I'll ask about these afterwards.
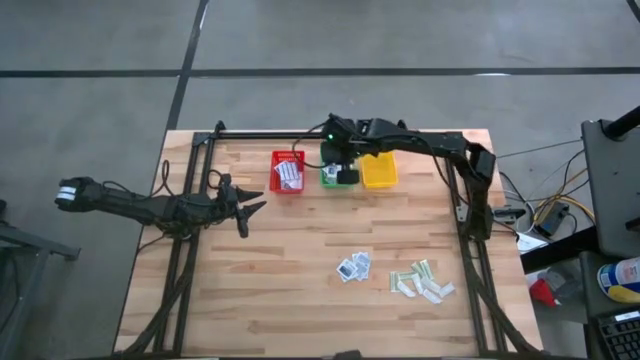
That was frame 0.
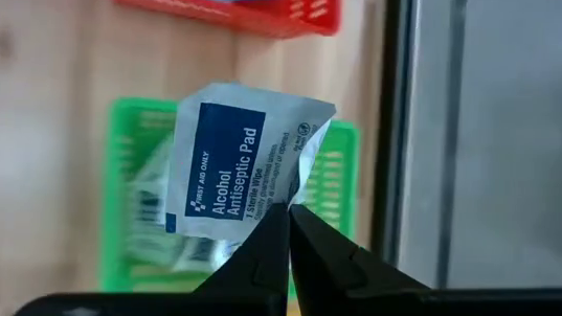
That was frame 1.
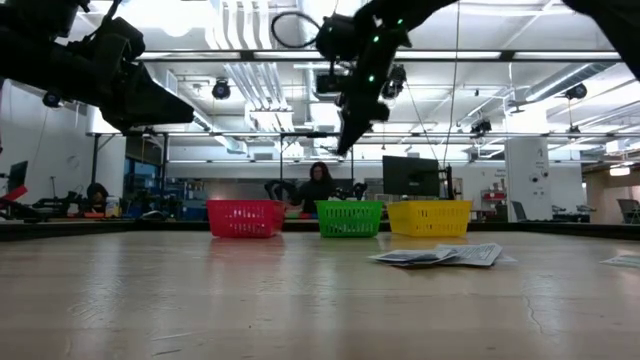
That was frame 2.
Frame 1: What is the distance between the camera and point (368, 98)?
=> 301 millimetres.
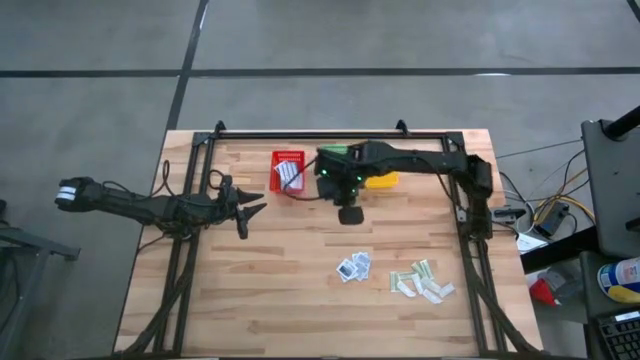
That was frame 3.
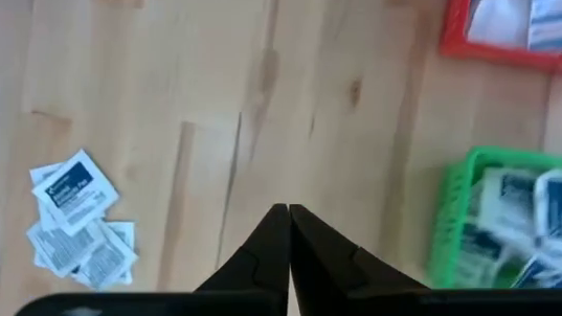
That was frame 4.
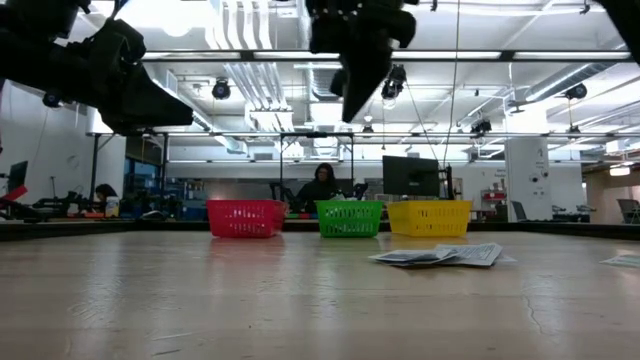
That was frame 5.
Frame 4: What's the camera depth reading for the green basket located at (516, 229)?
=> 211 millimetres.
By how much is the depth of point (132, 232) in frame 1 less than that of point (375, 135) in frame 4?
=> 55 millimetres.
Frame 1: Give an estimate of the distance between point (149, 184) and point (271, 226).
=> 140 millimetres.
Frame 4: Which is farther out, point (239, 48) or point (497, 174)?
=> Point (239, 48).
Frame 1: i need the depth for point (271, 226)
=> 87 millimetres.
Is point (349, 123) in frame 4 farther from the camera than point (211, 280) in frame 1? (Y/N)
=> Y.
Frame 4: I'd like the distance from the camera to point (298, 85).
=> 262 millimetres.
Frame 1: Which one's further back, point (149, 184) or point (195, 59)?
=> Point (195, 59).
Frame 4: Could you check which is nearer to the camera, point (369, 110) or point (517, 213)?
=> Point (517, 213).
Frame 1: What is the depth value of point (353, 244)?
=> 78 millimetres.
